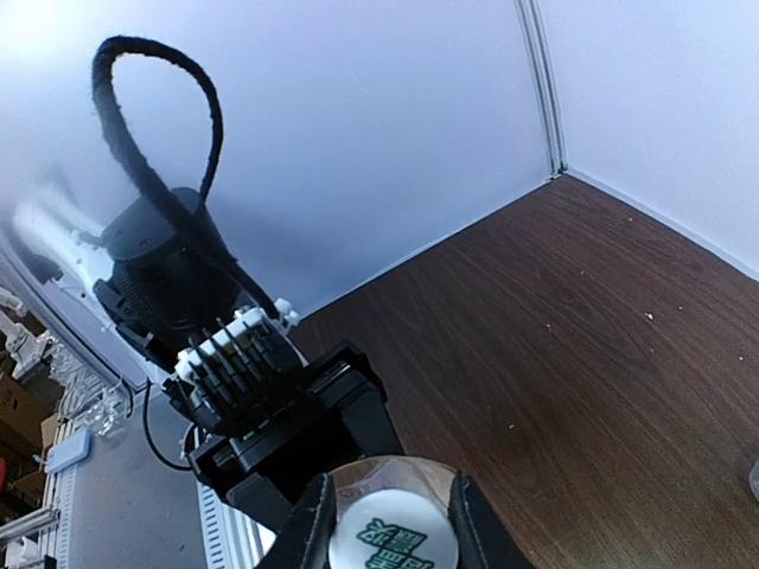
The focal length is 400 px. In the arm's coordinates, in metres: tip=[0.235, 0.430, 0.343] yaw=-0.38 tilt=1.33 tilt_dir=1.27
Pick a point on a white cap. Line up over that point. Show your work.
White cap: pixel (394, 528)
Going straight down, the gripper lands at: (392, 497)
Offset right in the picture ~ 0.004 m
Offset up in the picture ~ -0.012 m
Picture right, in the arm's axes = (cos(yaw), sin(yaw)) = (cos(-0.38), sin(-0.38)) = (0.929, -0.371)
Picture up, in the arm's axes = (-sin(yaw), cos(yaw)) = (0.371, 0.929)
Move = offset right * picture right + offset up * picture up = 0.004 * (0.929, -0.371) + (-0.012) * (0.371, 0.929) = (-0.001, -0.013) m
Target = tip + move = (0.235, 0.430) + (-0.001, -0.013) = (0.234, 0.417) m
Length of the move = sqrt((-0.001)**2 + (-0.013)**2) = 0.013 m
Lined up to begin with (within 0.02 m)? 0.013 < 0.02, so yes
